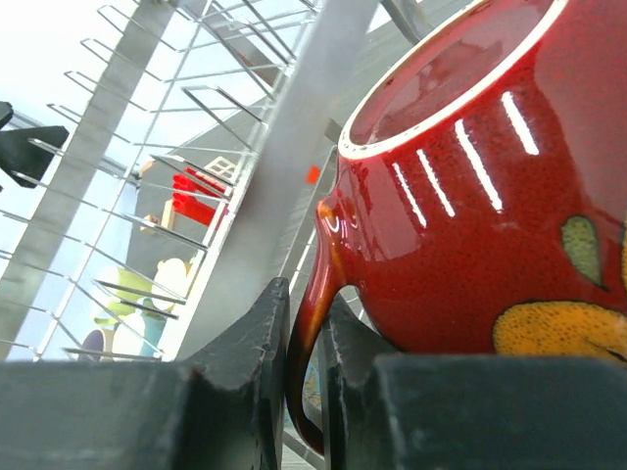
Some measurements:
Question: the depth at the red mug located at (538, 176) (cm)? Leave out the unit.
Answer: 6.4

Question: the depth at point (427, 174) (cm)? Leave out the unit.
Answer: 7.3

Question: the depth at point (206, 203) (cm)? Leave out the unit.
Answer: 63.5

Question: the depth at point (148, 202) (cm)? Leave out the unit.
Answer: 99.8

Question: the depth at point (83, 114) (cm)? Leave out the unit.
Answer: 34.2

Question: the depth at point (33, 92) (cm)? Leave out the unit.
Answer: 87.2

